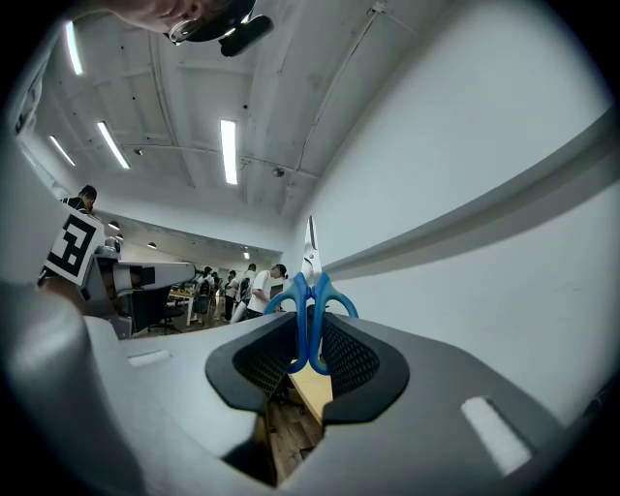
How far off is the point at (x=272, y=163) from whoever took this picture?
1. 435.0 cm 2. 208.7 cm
2.

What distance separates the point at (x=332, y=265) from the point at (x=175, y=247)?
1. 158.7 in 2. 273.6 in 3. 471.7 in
2.

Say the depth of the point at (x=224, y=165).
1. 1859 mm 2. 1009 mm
1.

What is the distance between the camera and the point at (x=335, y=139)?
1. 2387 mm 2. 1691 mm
2.

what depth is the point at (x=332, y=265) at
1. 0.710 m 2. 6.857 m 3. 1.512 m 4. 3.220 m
3.

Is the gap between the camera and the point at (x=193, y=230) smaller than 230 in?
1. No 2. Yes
2.

